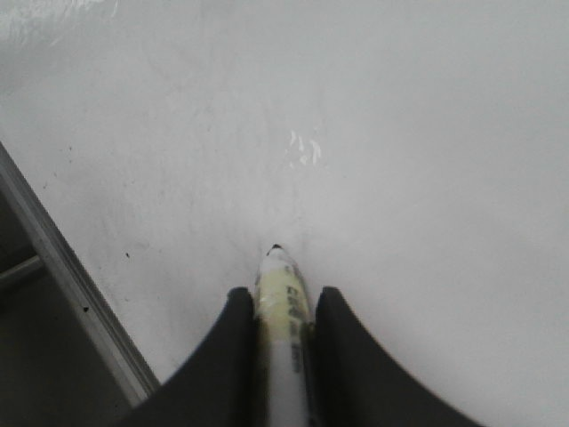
The surface at x=383, y=276 is how far from the surface at x=284, y=382?
The estimated distance from the surface at x=383, y=276 to the surface at x=284, y=382 is 8.7 cm.
Could you estimate how far the surface at x=233, y=324 is from the camera?
The surface at x=233, y=324 lies at roughly 9.3 cm from the camera.
Tell me the distance between the surface at x=507, y=40 and the surface at x=325, y=182.
The segment joining the surface at x=507, y=40 and the surface at x=325, y=182 has a length of 7.9 cm.
